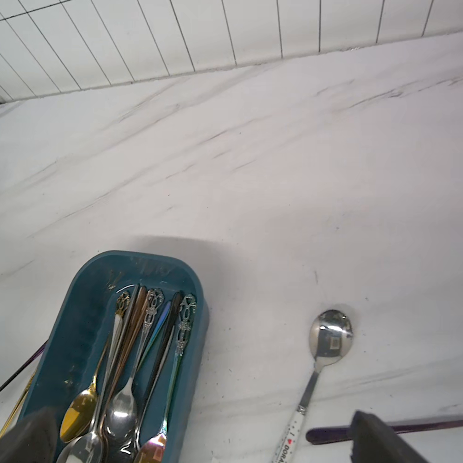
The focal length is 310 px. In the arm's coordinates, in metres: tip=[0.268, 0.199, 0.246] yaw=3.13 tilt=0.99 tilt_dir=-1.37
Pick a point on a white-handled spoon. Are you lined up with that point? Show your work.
White-handled spoon: at (293, 427)
Where the gripper would land if lowered straight down: (278, 433)
Offset right in the picture ≈ 0.015 m
Offset up in the picture ≈ 0.004 m
Picture right, in the arm's axes = (cos(yaw), sin(yaw)) = (cos(3.13), sin(3.13)) = (-1.000, 0.012)
Picture up, in the arm's axes = (-sin(yaw), cos(yaw)) = (-0.012, -1.000)
Move = offset right · picture right + offset up · picture up = 0.015 · (-1.000, 0.012) + 0.004 · (-0.012, -1.000) = (-0.015, -0.004) m
Goal = tip + move = (0.268, 0.199) + (-0.015, -0.004) = (0.253, 0.195) m
Distance to move = √((-0.015)² + (-0.004)²) = 0.016 m
Lined up (within 0.02 m)? 0.016 < 0.02, so yes
